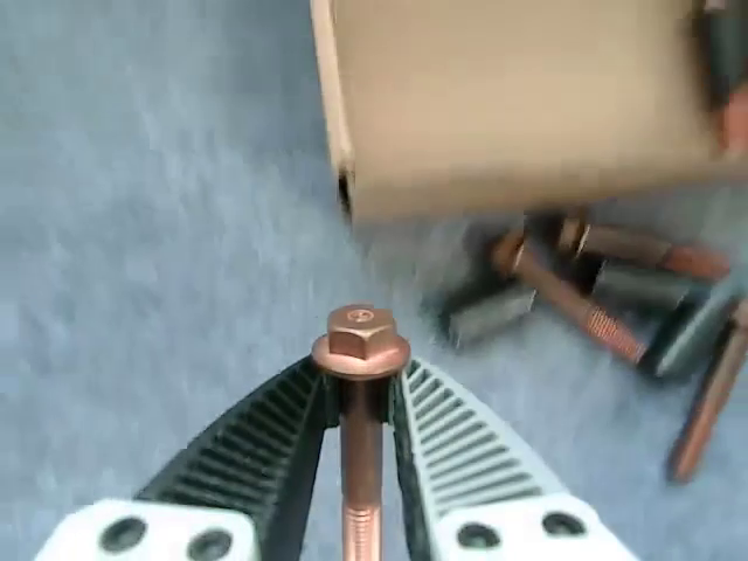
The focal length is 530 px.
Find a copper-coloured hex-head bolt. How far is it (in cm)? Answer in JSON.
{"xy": [645, 250], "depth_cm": 19.8}
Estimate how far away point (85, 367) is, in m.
0.21
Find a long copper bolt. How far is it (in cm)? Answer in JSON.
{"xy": [512, 257], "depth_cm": 20.4}
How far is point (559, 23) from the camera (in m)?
0.21
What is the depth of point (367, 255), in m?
0.22
